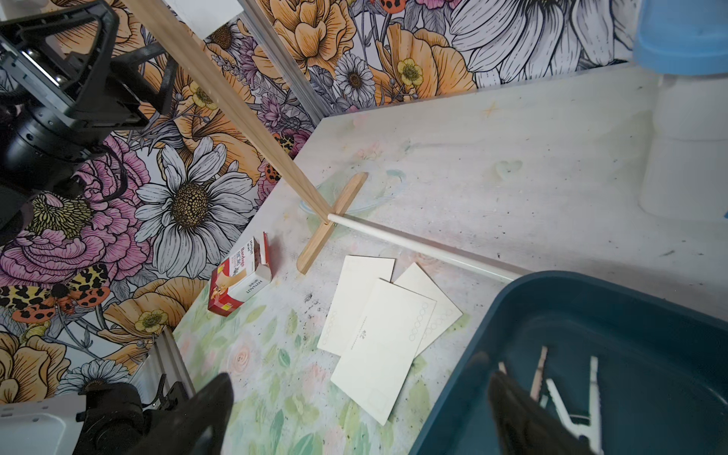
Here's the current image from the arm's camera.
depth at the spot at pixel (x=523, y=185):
33.8 centimetres
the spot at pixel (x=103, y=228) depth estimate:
52.7 centimetres
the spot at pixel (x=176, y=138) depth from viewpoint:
58.4 centimetres
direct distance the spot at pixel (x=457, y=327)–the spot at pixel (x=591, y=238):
16.5 centimetres
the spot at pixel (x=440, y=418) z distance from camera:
20.9 centimetres
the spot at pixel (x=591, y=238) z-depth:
26.9 centimetres
